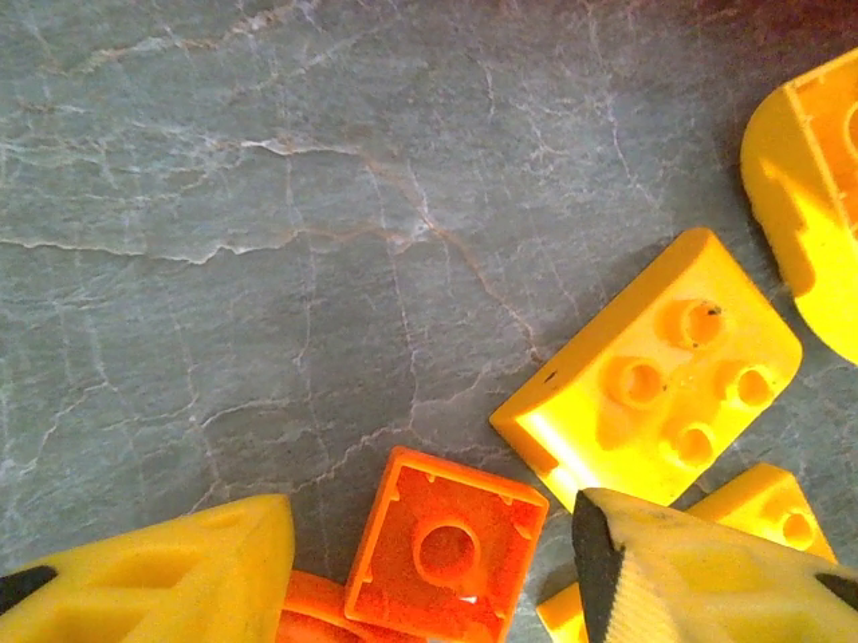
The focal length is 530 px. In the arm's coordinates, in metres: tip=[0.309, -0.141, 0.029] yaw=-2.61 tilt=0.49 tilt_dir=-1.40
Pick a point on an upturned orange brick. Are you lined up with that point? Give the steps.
Upturned orange brick: pixel (451, 543)
Spot straight below the gripper: (422, 504)
Error right in the image ≈ 0.006 m
Error up in the image ≈ -0.008 m
Image right, in the arm's axes = (cos(yaw), sin(yaw)) = (cos(-2.61), sin(-2.61)) = (-0.862, -0.507)
Image up, in the arm's axes = (-sin(yaw), cos(yaw)) = (0.507, -0.862)
Move = error right · image right + error up · image up = 0.006 · (-0.862, -0.507) + (-0.008) · (0.507, -0.862) = (-0.009, 0.004) m
Goal = tip + move = (0.309, -0.141) + (-0.009, 0.004) = (0.300, -0.137) m
Length of the move = √((-0.009)² + 0.004²) = 0.010 m
Lined up (within 0.02 m)? 0.010 < 0.02, so yes
